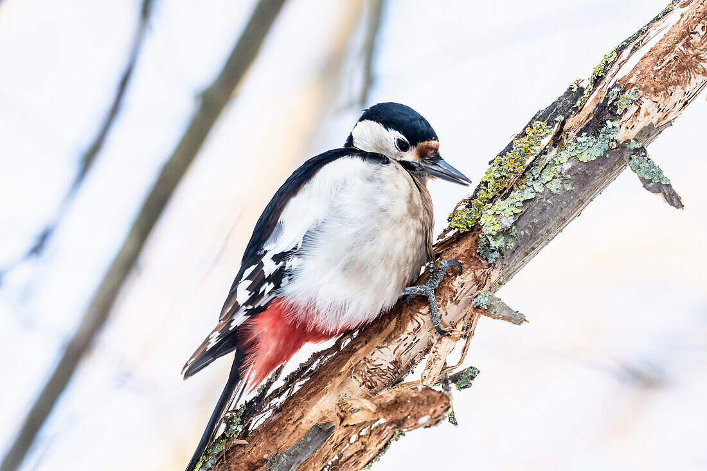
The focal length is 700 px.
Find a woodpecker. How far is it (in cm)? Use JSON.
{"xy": [332, 250], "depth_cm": 32.5}
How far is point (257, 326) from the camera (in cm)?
33.2
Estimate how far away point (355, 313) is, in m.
0.319
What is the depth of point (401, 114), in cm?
37.9
